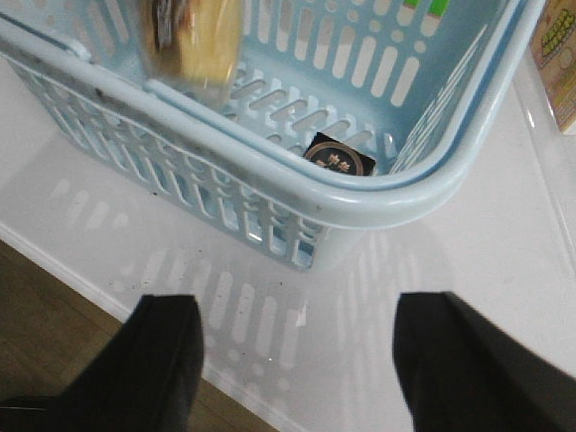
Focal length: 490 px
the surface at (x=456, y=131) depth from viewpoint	215 mm.
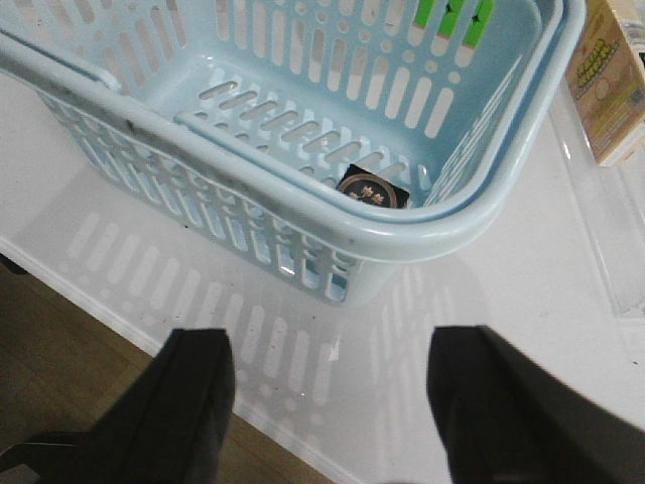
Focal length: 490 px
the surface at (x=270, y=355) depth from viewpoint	356 mm.
